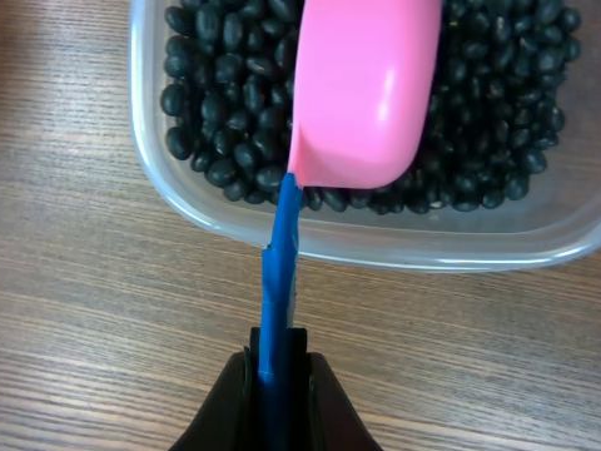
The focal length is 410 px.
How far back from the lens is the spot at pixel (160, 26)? About 12.5 centimeters.
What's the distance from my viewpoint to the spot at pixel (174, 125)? About 13.1 centimeters.
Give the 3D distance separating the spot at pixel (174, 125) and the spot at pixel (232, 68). About 2.8 centimeters.
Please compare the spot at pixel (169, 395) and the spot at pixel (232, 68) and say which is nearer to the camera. The spot at pixel (232, 68).
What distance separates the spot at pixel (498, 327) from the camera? About 20.1 centimeters.
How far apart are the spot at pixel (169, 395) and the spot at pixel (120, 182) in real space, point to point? About 12.1 centimeters.
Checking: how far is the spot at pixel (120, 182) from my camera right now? About 20.7 centimeters.
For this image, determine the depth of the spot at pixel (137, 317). About 21.8 centimeters.
